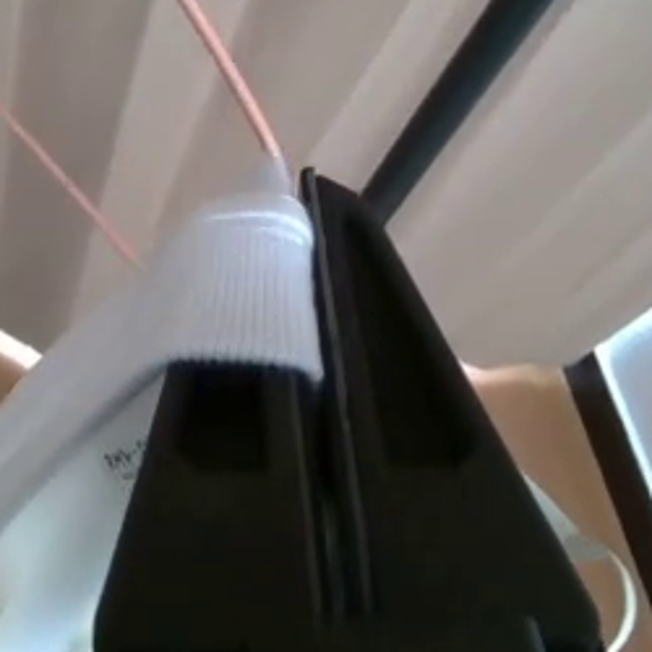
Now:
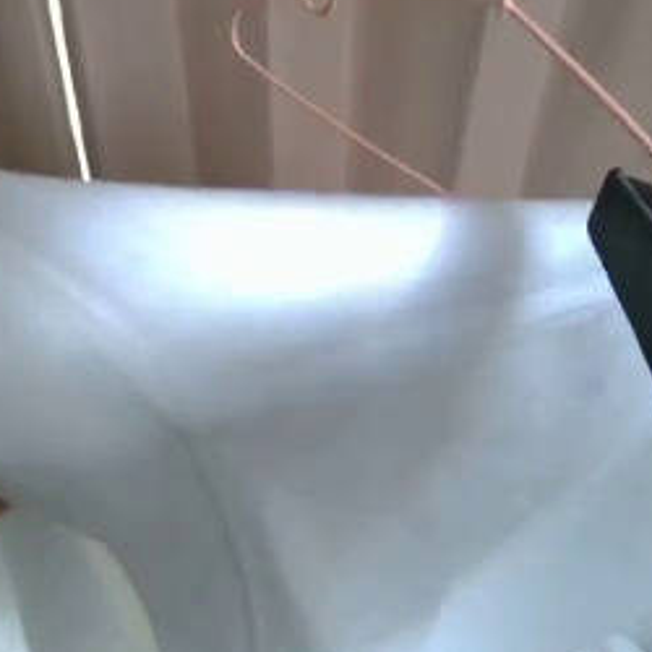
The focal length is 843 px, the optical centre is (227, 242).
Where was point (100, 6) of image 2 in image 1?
out of view
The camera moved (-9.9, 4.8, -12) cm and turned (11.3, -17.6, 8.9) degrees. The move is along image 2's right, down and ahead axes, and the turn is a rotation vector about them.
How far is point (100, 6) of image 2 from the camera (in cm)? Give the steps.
Match in image 1: out of view, so can't triangulate
Depth by eye ≈ 76.4 cm
